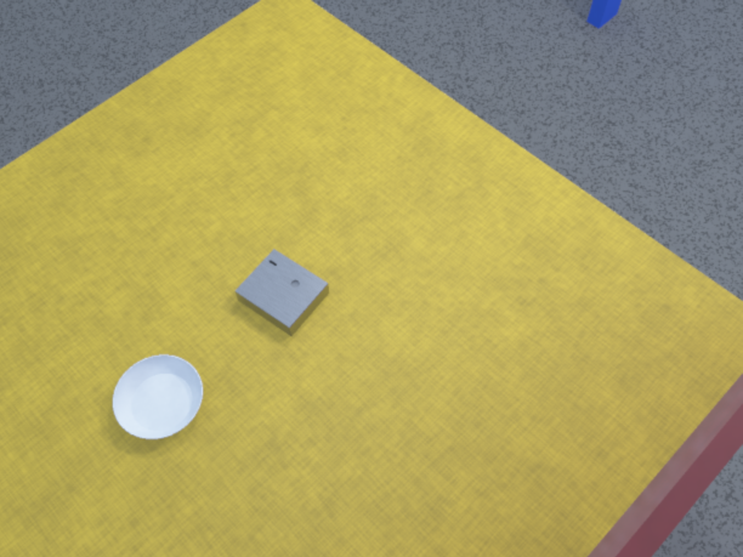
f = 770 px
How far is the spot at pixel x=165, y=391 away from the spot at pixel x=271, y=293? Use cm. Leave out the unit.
19.7
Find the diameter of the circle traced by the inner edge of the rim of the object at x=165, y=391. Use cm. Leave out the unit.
11.7
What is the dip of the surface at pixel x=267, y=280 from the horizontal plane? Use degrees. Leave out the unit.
0
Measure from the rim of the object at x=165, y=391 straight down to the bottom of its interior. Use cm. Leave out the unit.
2.1
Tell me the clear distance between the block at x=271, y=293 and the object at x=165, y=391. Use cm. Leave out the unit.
12.0
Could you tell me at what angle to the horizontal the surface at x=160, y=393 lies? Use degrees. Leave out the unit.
0
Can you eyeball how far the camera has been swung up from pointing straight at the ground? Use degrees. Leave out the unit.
31
